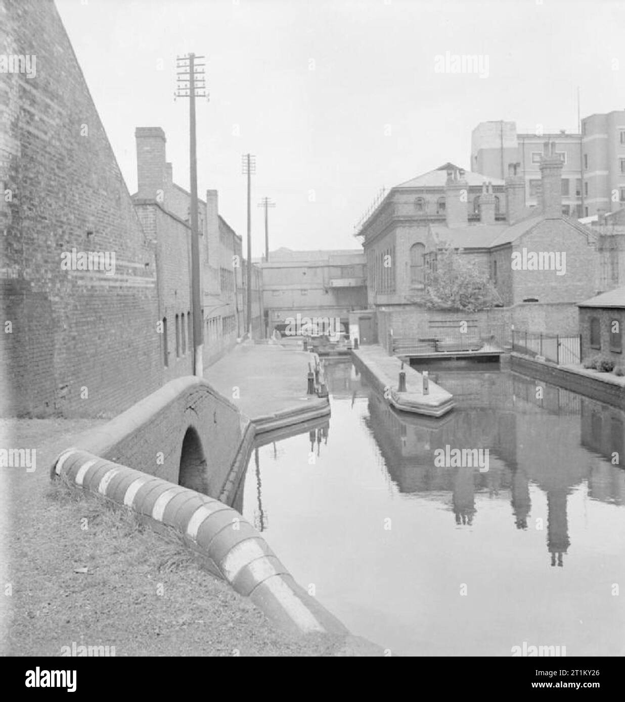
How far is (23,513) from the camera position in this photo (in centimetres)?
645

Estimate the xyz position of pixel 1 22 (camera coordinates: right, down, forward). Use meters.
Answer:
(-3.90, -4.12, 9.34)

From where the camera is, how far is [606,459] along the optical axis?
1741 centimetres

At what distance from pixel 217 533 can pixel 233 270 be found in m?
42.2

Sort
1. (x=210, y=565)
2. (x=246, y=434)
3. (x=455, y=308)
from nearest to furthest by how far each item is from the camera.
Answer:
(x=210, y=565) < (x=246, y=434) < (x=455, y=308)

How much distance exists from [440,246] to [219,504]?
3914 centimetres

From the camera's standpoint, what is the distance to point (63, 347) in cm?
1100

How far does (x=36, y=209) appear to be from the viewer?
10148mm

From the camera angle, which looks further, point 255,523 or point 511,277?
point 511,277

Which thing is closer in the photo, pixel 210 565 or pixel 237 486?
pixel 210 565

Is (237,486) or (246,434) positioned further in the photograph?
(246,434)

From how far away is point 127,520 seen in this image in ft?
20.6

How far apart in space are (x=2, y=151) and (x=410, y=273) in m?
42.2

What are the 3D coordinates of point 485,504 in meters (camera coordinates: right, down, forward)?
(3.25, 2.89, 13.98)

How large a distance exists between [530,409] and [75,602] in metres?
20.8

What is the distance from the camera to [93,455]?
23.3 ft

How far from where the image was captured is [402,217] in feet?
162

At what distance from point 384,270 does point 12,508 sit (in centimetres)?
5016

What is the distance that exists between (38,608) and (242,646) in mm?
1448

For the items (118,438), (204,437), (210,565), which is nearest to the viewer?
(210,565)

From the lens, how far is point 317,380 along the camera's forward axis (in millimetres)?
25375
